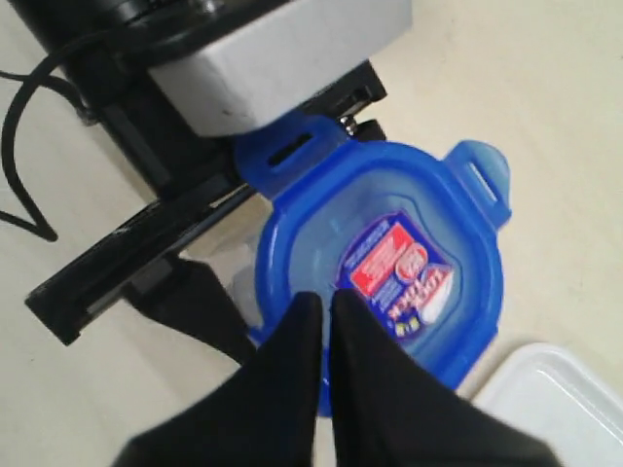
> depth of the surface at (54, 262)
In m, please. Round it.
0.31m.
> Say whether the surface at (391, 193) sits closer to the lens than the surface at (91, 419) does. (Y/N)
Y.
> How far from the camera would you say the surface at (457, 48) is, in m? Round it.
0.37m.
> Give an estimate of the distance between the surface at (63, 213) and the surface at (615, 63). In m, please. Round it.
0.42m.
> When you look at this photo, can you tell me which of the two, the surface at (63, 213) or the surface at (615, 63), is positioned farther away from the camera that took it?
The surface at (615, 63).
> I need to know: is the surface at (427, 126) over 0.3m from the camera? (Y/N)
Y.
